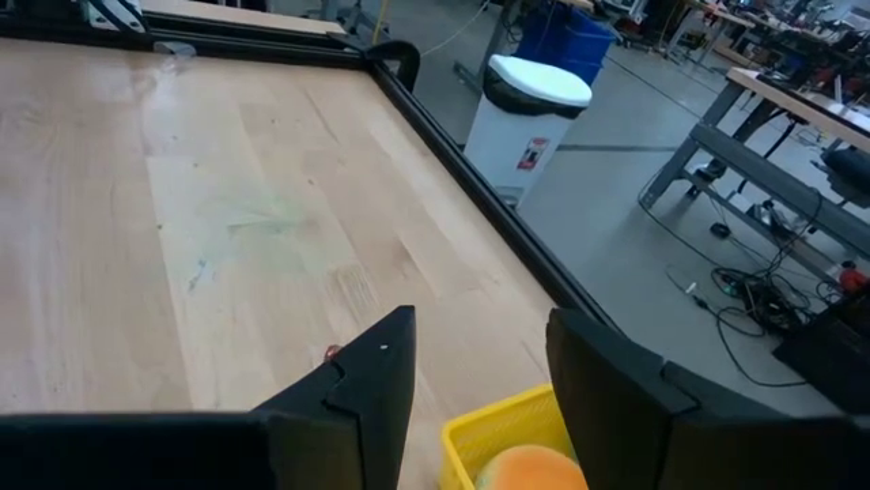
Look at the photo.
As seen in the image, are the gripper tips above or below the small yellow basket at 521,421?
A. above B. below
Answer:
A.
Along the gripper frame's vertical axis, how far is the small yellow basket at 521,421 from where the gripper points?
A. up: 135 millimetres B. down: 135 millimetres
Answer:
B.
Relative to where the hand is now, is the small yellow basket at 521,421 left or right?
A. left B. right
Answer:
B.
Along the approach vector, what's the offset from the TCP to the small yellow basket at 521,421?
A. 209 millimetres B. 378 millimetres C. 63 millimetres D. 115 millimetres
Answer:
D.
